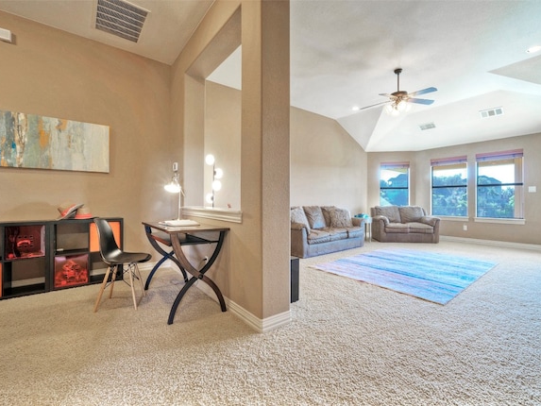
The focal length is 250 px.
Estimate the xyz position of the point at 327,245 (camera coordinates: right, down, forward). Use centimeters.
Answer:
(108, 80, 482)

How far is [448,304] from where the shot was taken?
249 cm

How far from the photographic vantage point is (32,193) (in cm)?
292

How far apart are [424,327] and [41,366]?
267 centimetres

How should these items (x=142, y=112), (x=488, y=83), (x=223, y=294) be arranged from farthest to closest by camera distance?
(x=488, y=83) → (x=142, y=112) → (x=223, y=294)

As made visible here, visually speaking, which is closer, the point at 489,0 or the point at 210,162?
the point at 489,0

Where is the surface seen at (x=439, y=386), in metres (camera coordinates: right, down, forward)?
(0.92, 1.00, 1.38)

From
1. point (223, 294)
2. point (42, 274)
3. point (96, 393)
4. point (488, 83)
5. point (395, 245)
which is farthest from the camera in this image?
point (395, 245)

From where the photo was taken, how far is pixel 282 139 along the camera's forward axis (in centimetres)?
205

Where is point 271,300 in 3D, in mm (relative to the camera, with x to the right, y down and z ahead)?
(8, 765, 1989)

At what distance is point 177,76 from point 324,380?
391 cm

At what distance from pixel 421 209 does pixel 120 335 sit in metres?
6.98

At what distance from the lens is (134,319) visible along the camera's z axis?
83.9 inches

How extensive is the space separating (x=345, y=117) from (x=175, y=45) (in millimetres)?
4319

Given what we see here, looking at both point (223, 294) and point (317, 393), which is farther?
point (223, 294)

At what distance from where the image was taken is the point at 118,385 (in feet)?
4.50

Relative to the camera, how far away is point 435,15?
2773 mm

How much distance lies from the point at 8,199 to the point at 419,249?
6.50 meters

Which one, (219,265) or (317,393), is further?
(219,265)

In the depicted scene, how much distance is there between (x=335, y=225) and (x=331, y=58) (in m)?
3.31

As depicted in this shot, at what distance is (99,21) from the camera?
9.54 ft

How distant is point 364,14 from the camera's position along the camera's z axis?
2.77 meters

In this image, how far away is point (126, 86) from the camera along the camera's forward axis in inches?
137
